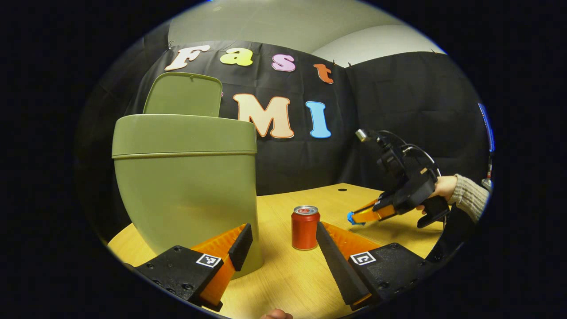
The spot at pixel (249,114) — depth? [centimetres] Roughly 69.6 cm.
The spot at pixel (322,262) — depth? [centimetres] Roughly 20.0 cm.
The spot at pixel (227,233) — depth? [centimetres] Roughly 11.0 cm.
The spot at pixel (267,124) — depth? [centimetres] Roughly 73.7 cm.
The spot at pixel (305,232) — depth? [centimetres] Roughly 23.4 cm.
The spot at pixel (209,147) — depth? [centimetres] Roughly 12.8 cm.
